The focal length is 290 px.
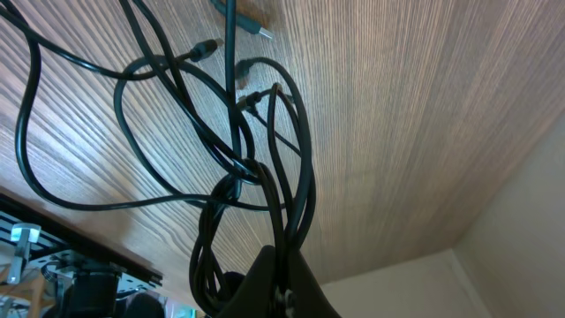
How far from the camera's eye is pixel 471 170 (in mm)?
502

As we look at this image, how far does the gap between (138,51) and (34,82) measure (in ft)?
0.288

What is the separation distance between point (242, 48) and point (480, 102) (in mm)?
312

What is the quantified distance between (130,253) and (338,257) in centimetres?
46.5

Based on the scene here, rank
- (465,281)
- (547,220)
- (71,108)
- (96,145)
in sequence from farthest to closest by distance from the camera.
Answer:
(465,281) > (547,220) > (96,145) > (71,108)

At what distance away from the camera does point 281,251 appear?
3.38 inches

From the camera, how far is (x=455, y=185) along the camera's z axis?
0.535 m

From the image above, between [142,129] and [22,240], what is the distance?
0.223 metres

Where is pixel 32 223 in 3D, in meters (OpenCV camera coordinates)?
(-0.305, 0.077, 0.344)

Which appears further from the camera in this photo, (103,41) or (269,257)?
(103,41)

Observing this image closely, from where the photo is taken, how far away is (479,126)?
40.6 cm

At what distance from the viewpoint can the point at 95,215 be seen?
0.384 m

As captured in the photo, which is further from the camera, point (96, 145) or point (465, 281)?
point (465, 281)

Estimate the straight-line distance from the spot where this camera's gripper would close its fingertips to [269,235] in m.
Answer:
0.453

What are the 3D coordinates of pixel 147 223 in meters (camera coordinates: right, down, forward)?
(-0.201, 0.093, 0.423)

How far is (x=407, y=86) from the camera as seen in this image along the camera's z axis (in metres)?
0.319

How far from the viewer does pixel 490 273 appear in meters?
0.716

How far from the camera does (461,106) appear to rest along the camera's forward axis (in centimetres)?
36.4

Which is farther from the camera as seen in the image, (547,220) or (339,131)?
(547,220)

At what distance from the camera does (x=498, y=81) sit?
1.120 ft

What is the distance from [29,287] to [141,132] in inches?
11.47

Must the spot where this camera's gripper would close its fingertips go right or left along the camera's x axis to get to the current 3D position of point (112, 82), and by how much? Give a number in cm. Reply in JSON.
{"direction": "left", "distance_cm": 14.6}

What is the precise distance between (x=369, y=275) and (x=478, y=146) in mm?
566

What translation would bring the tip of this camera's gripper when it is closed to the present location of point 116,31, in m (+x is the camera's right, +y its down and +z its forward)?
(-0.126, -0.131, 0.119)

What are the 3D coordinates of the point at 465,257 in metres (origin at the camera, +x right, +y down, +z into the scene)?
(0.513, 0.274, 0.797)

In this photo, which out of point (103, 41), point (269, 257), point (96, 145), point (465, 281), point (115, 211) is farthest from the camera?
point (465, 281)

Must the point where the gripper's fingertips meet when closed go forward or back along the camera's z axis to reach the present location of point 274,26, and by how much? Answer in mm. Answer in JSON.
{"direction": "forward", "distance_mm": 142}
